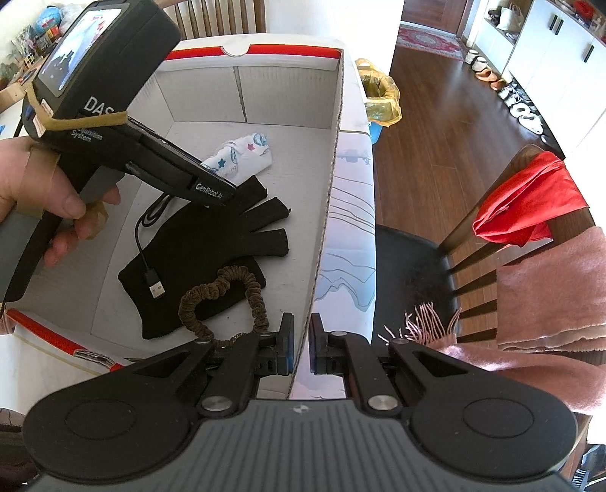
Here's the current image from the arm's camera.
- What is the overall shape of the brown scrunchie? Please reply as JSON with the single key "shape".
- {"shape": "ring"}
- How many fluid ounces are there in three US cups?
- 24 US fluid ounces
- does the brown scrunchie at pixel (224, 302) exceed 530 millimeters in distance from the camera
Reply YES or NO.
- NO
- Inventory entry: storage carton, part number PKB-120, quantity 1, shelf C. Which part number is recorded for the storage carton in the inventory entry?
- The recorded part number is PKB-120.
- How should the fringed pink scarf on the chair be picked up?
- It should be grasped by a thick fold of the fabric rather than by the fringe, so that the tassels are not pulled or snagged.
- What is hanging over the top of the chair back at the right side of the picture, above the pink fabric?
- It is a piece of bright red fabric.
